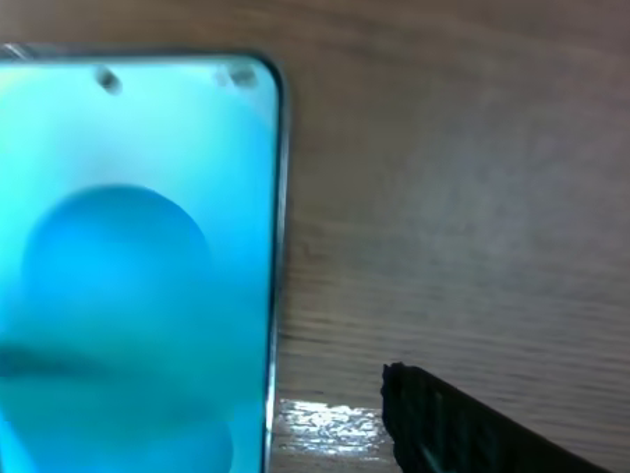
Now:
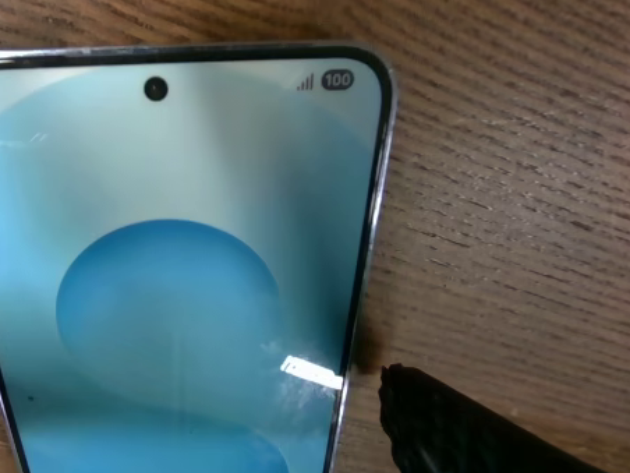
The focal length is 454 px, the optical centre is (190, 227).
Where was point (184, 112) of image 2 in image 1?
moved
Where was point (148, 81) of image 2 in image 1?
moved
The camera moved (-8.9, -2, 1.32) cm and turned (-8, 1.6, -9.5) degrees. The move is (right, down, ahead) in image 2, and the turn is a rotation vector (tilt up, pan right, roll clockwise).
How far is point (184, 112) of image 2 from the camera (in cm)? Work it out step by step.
Same point in image 1: it moved, so can't triangulate
Depth by eye ~ 6.9 cm
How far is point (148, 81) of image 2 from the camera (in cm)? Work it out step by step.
Same point in image 1: it moved, so can't triangulate
Depth by eye ~ 6.7 cm
